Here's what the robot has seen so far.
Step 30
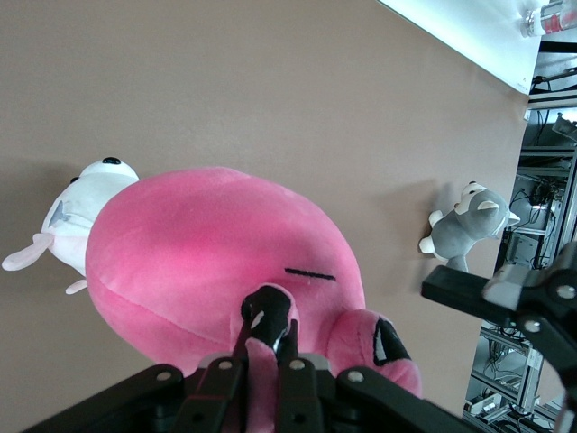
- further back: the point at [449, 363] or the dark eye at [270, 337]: the point at [449, 363]
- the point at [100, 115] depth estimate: 0.437 meters
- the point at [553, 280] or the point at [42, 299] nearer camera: the point at [553, 280]
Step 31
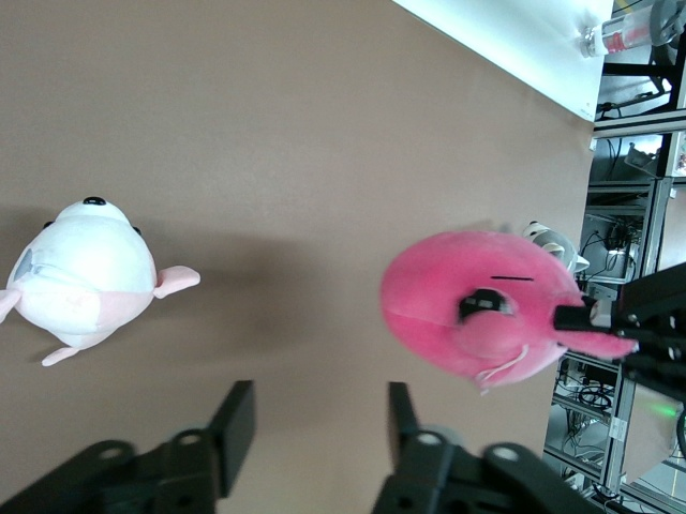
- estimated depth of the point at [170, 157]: 0.485 meters
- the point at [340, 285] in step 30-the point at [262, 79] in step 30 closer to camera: the point at [340, 285] in step 30
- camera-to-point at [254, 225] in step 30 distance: 0.182 meters
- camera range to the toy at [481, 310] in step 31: 0.346 meters
